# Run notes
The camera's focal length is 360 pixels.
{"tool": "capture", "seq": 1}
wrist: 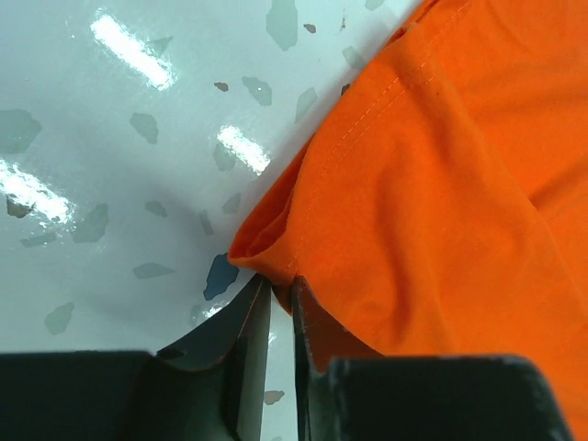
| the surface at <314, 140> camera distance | 146 mm |
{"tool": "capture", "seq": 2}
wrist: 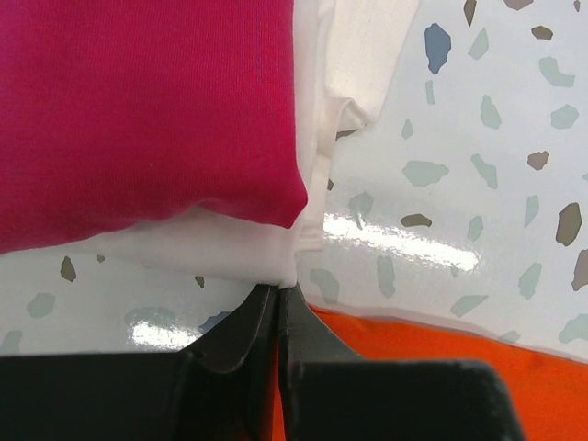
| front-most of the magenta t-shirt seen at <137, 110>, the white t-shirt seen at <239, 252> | the magenta t-shirt |
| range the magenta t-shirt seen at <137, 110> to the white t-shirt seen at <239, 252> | 58 mm |
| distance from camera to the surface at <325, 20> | 137 mm |
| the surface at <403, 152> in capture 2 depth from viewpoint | 158 mm |
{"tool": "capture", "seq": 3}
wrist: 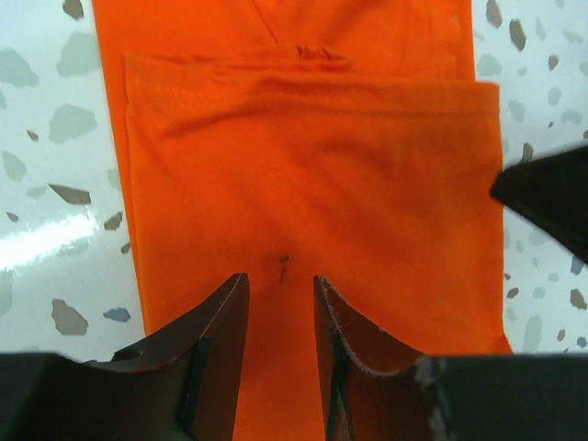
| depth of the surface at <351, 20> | 196 mm |
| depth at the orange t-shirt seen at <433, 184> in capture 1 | 169 mm |
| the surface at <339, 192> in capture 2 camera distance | 156 mm |
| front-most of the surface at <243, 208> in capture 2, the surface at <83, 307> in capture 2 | the surface at <243, 208> in capture 2 |
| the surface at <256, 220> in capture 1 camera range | 148 mm |
